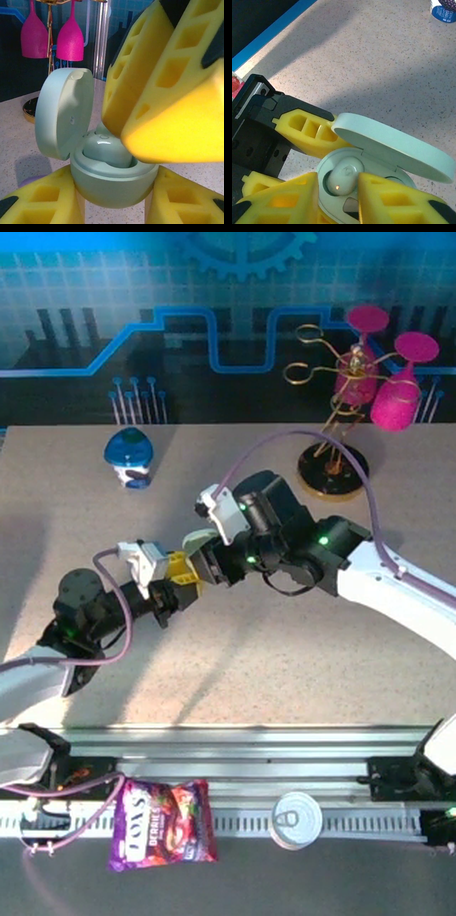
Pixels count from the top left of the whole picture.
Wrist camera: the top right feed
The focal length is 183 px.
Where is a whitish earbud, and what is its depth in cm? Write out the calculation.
Position in the image: (344, 176)
Endpoints: (334, 194), (354, 158)
Apparent size = √((354 - 334)² + (194 - 158)²) = 41 px
Real size ≈ 2.2 cm
Depth = focal length · real size / apparent size = 183 · 2.2 / 41 = 9.8 cm
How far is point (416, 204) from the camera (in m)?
0.060
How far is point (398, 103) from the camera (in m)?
0.338
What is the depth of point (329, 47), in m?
0.444
